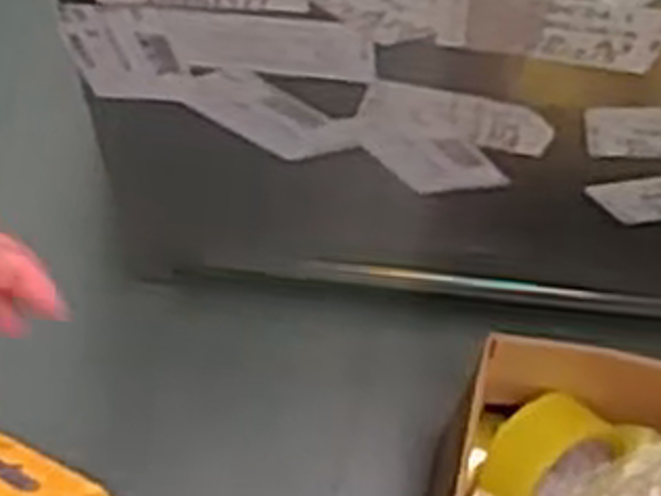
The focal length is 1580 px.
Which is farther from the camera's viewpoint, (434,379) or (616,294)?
(434,379)

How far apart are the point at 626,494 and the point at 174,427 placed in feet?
1.979

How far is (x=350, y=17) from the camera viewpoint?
0.952 meters

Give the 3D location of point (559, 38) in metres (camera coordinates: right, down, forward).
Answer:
(0.136, -0.124, 0.950)

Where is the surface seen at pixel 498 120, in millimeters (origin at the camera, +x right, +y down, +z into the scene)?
(113, -85, 1069)

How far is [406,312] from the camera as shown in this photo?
162.4 cm

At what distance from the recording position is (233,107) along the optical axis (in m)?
1.097

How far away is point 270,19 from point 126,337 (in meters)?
0.740

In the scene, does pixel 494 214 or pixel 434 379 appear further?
pixel 434 379

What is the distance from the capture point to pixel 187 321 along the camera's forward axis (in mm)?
1649

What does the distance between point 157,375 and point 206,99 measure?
2.008ft

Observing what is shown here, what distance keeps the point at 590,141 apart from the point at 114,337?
70.8 centimetres

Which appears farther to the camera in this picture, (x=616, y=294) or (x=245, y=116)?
(x=616, y=294)

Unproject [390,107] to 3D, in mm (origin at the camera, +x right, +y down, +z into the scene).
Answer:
(40, -93, 1063)

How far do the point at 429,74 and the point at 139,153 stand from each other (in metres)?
0.394

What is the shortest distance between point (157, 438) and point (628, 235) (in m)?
0.588

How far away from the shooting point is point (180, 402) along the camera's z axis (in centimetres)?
163.6

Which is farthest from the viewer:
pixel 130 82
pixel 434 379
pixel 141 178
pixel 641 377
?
pixel 434 379

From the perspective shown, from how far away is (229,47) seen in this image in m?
1.007

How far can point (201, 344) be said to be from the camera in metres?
1.647

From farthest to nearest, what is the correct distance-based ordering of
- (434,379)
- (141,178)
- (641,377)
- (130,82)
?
(434,379) > (141,178) > (641,377) > (130,82)

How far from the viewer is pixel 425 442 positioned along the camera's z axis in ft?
5.251

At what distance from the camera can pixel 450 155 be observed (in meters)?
1.126
